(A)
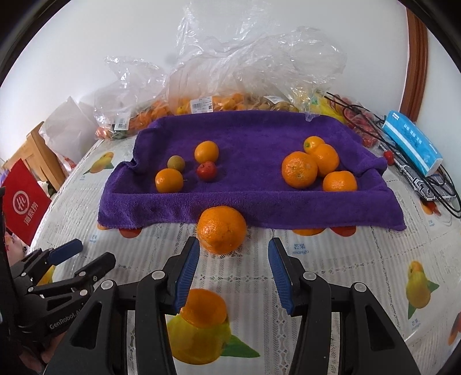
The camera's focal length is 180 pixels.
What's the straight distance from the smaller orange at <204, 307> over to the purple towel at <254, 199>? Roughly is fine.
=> 10 cm.
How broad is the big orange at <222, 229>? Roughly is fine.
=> 4 cm.
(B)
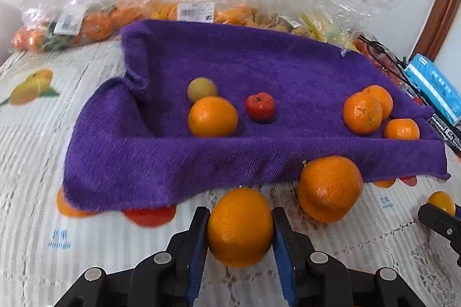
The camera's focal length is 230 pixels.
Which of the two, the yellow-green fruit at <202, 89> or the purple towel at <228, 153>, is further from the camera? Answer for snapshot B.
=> The yellow-green fruit.
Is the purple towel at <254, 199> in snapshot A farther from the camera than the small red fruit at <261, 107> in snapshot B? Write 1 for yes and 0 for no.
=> 0
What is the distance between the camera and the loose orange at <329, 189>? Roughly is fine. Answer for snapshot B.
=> 13 cm.
